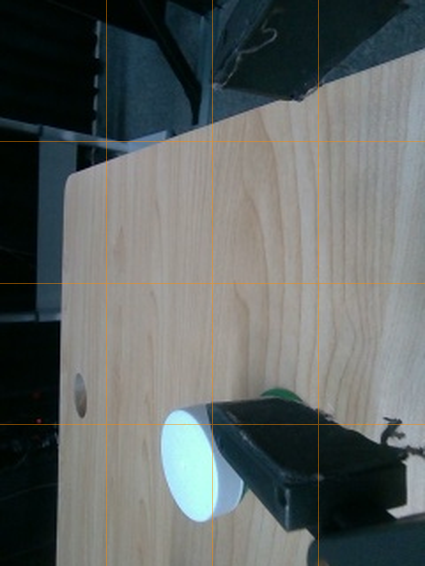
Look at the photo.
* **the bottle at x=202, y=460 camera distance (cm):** 13.6
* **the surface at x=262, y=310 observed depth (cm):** 19.1
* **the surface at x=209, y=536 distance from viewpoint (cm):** 22.7
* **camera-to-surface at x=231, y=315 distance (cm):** 21.1
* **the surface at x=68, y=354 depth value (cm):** 47.5
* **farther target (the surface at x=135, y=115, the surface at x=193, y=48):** surface at x=135, y=115
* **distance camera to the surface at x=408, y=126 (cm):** 13.2
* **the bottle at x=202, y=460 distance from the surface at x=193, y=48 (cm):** 144.4
